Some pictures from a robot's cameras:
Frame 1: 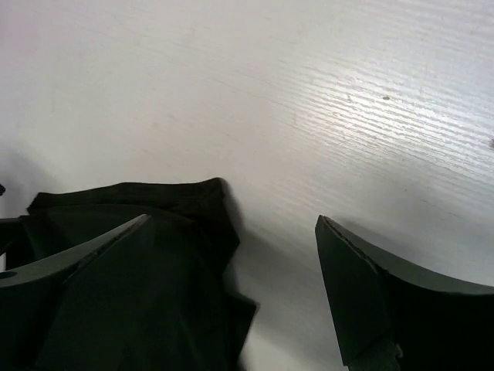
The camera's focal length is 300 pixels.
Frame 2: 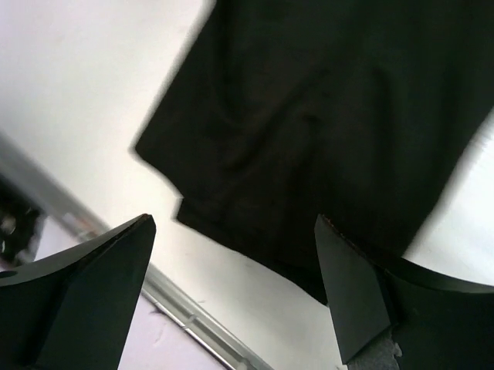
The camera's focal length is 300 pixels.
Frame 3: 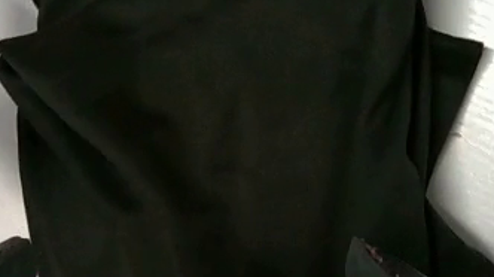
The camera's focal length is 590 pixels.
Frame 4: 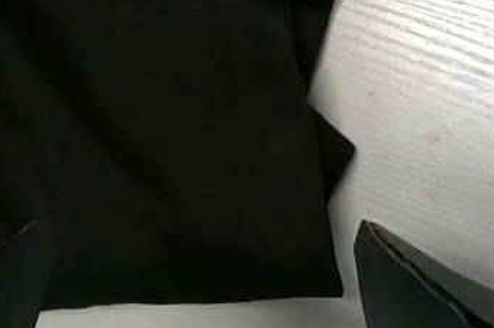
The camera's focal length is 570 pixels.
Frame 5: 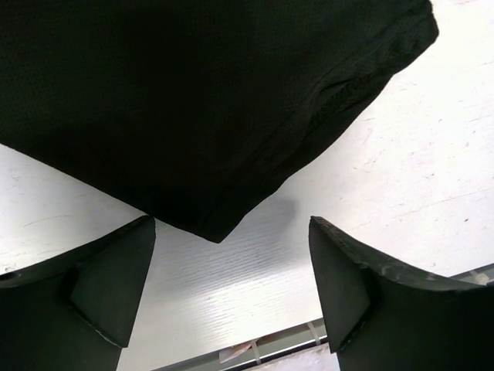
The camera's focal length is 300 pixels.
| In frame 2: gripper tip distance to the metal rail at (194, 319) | 18 cm |
